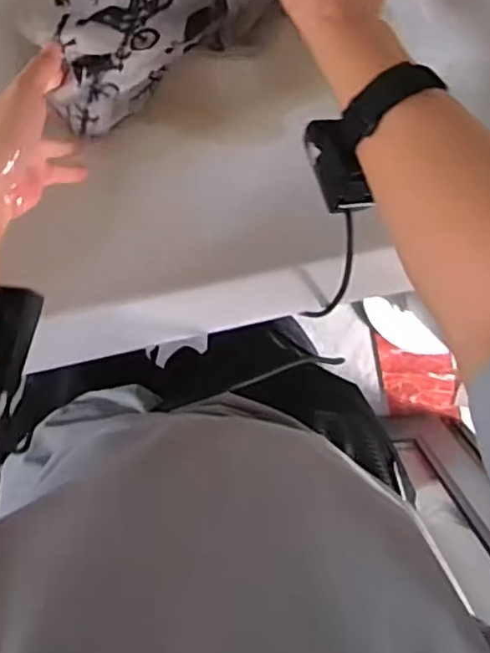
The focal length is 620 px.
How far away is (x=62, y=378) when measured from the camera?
0.65 meters

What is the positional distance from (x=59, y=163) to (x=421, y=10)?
13.13 inches

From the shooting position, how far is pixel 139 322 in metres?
0.52

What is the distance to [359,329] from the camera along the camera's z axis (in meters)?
1.43

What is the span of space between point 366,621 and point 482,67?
420 mm

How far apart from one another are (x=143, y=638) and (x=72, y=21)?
0.42m

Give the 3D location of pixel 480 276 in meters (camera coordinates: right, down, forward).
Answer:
(0.121, -0.032, 0.354)

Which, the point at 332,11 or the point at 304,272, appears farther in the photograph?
the point at 304,272

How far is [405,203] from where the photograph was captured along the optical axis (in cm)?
38.1

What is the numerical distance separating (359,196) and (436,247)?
0.09 meters

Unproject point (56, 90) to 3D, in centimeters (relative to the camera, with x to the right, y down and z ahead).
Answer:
(-15.9, -19.9, 47.7)

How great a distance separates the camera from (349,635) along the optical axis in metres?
0.26

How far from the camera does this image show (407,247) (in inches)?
15.09

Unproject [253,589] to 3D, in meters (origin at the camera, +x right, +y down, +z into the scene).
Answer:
(0.000, 0.102, 0.293)

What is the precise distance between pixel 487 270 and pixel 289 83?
317mm

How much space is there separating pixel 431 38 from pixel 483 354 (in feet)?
0.99

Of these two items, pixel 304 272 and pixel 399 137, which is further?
pixel 304 272

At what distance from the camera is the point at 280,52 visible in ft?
1.85

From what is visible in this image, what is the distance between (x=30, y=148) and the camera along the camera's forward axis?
401 mm

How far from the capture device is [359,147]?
0.41m
